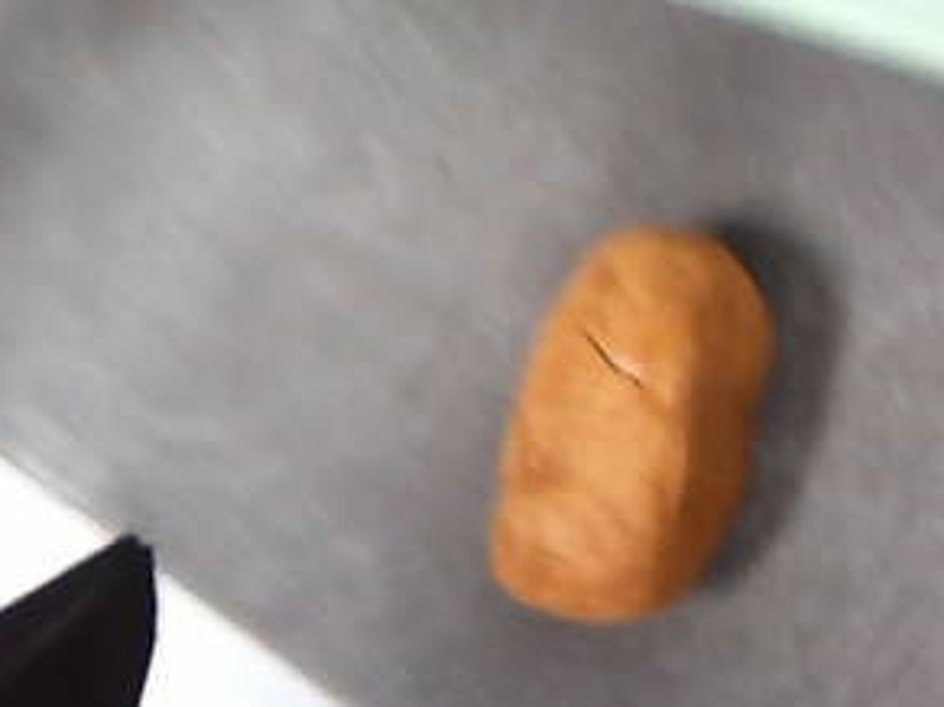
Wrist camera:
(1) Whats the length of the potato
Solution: 8.8 centimeters
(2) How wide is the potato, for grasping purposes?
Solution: 5.5 centimeters
